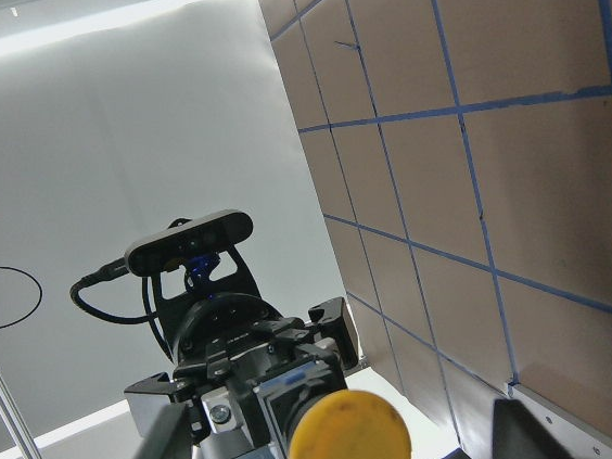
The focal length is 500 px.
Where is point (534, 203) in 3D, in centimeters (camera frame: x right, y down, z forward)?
(27.4, -3.1, 60.2)

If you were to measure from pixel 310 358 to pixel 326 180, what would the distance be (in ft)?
3.613

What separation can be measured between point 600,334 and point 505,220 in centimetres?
17.7

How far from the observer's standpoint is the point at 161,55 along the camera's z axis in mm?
1887

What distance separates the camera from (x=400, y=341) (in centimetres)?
120.7

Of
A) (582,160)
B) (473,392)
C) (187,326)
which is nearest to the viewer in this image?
(187,326)

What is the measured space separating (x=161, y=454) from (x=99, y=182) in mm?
1948

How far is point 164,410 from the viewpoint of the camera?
0.138 meters

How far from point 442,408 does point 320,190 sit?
0.620 metres

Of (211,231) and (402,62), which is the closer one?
(211,231)

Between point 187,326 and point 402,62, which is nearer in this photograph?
point 187,326

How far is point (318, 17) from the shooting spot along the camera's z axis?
97.9cm

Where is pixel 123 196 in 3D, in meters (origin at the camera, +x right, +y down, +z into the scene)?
(-0.703, -0.125, 1.928)

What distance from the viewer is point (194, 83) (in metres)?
1.937

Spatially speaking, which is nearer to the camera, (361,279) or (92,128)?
(361,279)

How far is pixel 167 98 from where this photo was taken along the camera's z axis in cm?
191.8

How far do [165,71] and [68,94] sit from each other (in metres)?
0.357

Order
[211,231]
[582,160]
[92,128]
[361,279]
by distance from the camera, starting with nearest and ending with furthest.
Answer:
[211,231], [582,160], [361,279], [92,128]

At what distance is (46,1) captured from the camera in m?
1.265

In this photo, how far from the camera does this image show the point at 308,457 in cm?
14.4

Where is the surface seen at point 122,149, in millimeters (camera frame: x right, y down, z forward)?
(-698, -305, 1901)

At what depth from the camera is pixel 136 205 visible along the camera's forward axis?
6.389ft

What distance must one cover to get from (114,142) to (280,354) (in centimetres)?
182.7
